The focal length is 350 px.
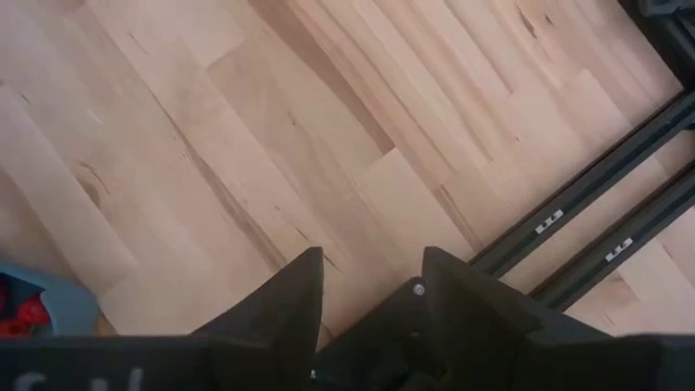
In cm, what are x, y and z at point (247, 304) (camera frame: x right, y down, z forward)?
(-1.9, 2.0, 6.7)

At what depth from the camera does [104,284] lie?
11.27 inches

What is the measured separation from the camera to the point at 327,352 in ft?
0.882

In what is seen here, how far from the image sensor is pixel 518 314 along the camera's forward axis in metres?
0.064

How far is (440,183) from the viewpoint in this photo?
304mm

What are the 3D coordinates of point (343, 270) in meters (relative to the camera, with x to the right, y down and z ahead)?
(0.000, 0.061, 0.295)

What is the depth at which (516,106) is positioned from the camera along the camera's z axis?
1.022 feet

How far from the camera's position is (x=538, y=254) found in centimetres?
30.4

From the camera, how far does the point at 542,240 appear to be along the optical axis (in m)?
0.285

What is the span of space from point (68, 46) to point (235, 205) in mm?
195

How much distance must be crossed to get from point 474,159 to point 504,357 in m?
0.264

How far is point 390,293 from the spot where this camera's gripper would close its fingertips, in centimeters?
19.9

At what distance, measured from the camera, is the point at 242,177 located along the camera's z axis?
29.5 centimetres

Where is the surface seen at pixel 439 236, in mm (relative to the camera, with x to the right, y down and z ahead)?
(81, 33, 301)

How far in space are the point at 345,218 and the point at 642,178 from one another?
26.9 cm

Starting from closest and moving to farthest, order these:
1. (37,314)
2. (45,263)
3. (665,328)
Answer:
1. (37,314)
2. (45,263)
3. (665,328)

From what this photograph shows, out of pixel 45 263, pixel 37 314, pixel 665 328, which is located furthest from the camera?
pixel 665 328

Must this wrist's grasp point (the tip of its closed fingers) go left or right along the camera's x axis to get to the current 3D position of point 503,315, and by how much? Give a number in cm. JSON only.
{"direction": "right", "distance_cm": 1.9}

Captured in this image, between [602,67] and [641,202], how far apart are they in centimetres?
12.7

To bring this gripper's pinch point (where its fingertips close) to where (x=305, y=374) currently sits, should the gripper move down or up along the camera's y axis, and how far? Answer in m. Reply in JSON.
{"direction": "down", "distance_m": 0.022}

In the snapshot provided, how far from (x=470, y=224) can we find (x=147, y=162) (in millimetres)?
278

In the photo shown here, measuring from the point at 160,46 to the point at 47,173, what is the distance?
14.1 centimetres

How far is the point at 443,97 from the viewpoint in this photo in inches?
12.14

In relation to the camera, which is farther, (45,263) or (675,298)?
(675,298)

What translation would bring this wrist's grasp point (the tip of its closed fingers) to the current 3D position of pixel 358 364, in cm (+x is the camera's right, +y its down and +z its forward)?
(0.1, 10.7, 15.6)

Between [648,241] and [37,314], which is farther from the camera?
[648,241]
